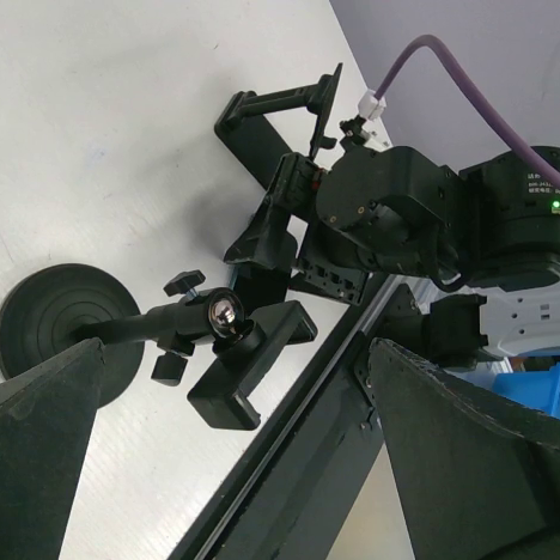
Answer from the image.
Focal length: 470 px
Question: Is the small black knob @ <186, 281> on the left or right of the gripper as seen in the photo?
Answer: Relative to my fingers, the small black knob @ <186, 281> is on my left.

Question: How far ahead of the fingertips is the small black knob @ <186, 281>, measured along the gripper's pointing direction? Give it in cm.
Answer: The gripper's remaining advance to be level with the small black knob @ <186, 281> is 7.0 cm.

